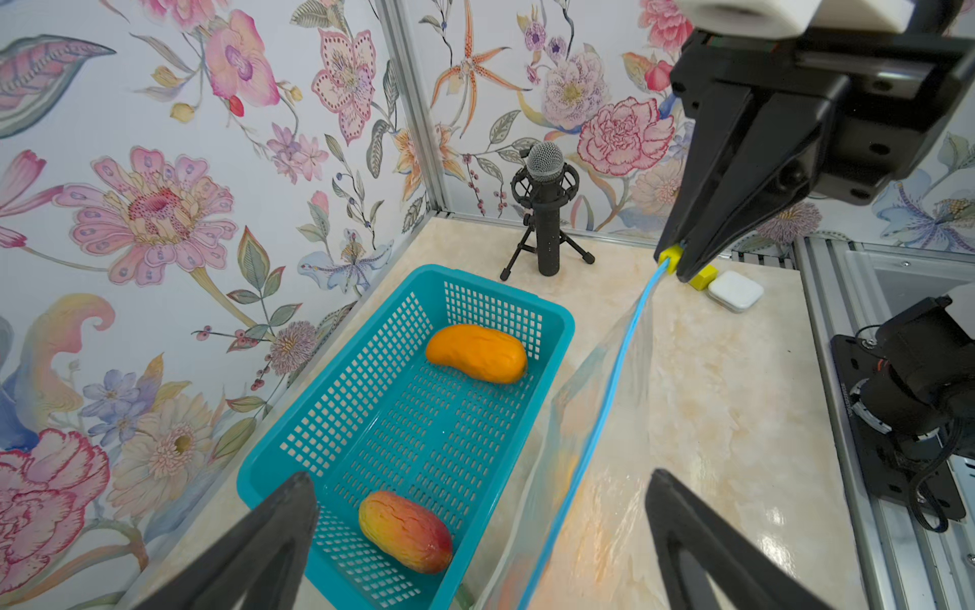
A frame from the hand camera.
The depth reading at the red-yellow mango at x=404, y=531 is three hundred forty-four millimetres.
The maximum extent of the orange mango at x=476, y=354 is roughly one hundred forty-six millimetres.
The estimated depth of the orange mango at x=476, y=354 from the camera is four hundred sixty-three millimetres.
